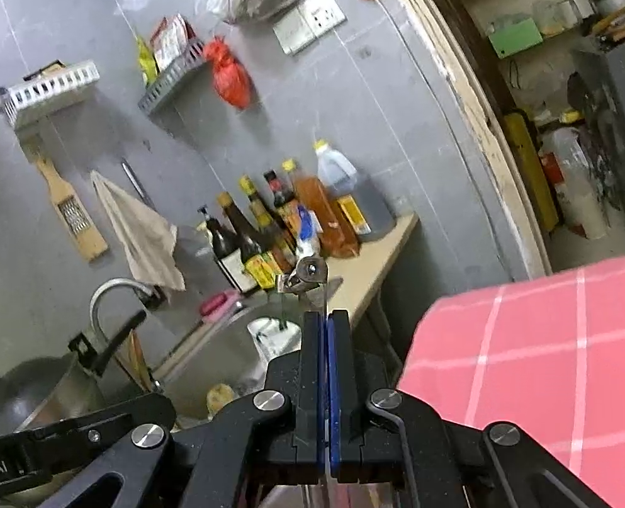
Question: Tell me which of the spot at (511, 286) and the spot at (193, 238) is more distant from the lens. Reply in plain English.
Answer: The spot at (193, 238) is deeper.

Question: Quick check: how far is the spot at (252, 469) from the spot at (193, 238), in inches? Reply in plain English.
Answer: Just about 41.1 inches.

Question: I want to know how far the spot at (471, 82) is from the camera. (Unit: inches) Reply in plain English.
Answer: 26.9 inches, roughly.

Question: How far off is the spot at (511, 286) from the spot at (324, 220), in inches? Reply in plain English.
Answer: roughly 19.0 inches

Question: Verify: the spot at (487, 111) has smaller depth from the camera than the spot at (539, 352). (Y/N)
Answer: N.

